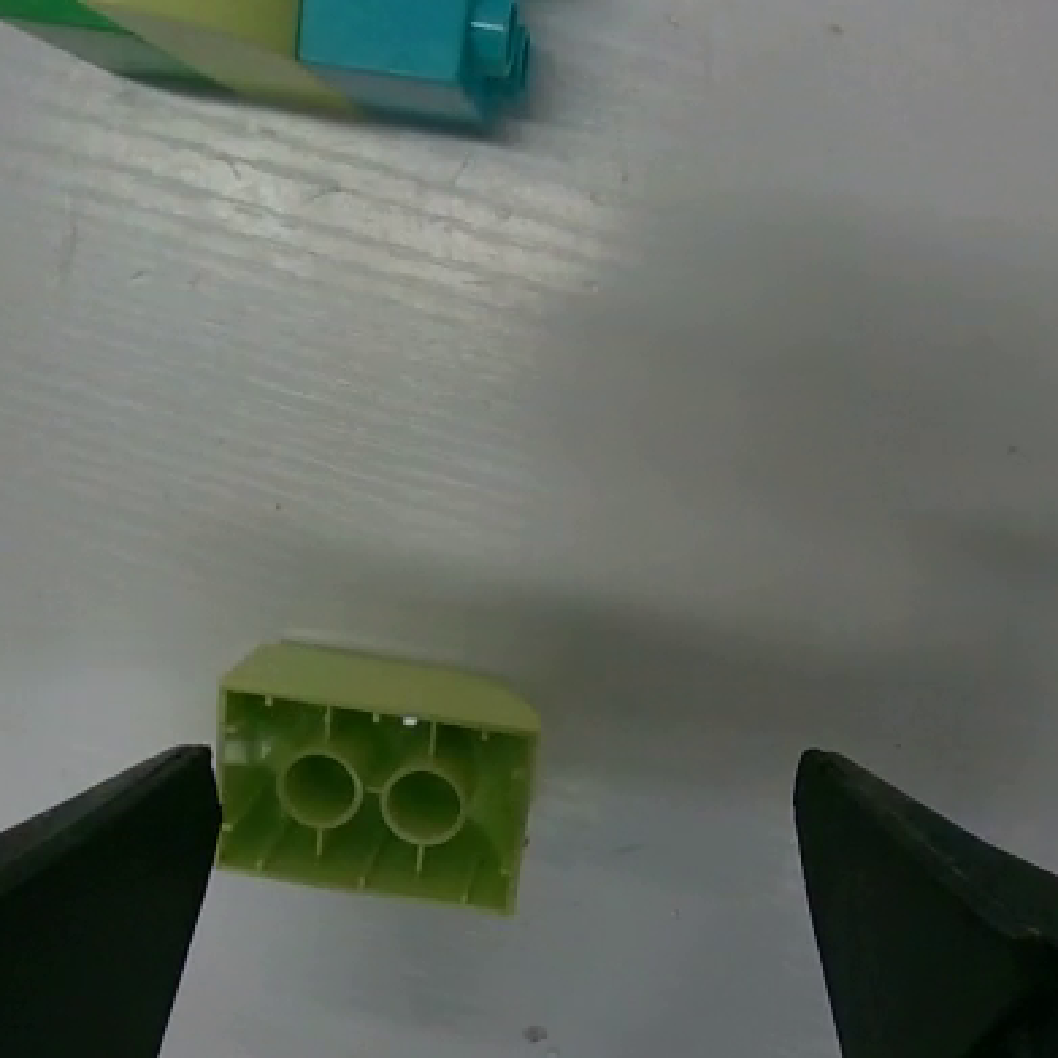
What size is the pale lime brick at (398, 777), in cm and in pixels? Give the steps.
Physical span ≈ 4.7 cm
Edge pixels: (213, 751), (532, 797)
Span in the image = √((532 - 213)² + (797 - 751)²) = 322 px
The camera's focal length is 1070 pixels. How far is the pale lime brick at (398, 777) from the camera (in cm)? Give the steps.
Depth = focal length · physical span / span in the image = 1070 · 4.7 / 322 = 15.6 cm
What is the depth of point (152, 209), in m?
0.16
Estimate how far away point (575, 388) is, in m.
0.16
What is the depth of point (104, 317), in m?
0.16
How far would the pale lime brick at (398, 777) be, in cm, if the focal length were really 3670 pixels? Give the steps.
Depth = focal length · physical span / span in the image = 3670 · 4.7 / 322 = 53.6 cm
